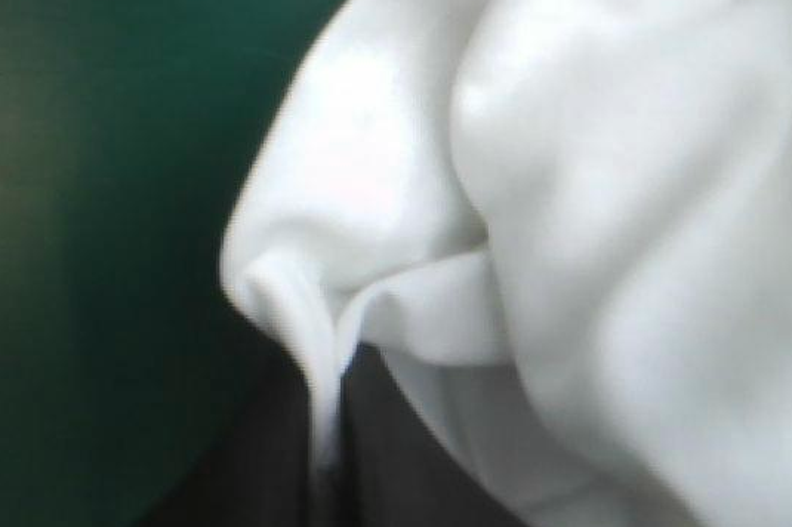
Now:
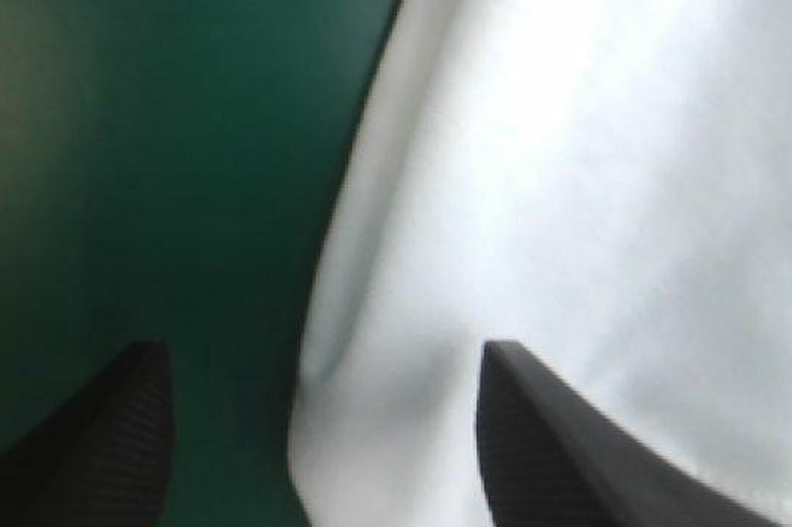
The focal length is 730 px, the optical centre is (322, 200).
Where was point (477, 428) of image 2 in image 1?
on the gripper
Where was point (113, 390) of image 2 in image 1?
on the gripper
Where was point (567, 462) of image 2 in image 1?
on the gripper
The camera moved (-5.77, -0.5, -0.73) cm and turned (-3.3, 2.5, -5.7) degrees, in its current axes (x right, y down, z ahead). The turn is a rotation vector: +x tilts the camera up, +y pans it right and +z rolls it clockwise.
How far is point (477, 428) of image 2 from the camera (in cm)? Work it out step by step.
In image 1: it moves with the camera, so can't triangulate
Estimated depth ≈ 11.8 cm
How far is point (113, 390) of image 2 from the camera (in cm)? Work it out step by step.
In image 1: it moves with the camera, so can't triangulate
Estimated depth ≈ 9.7 cm
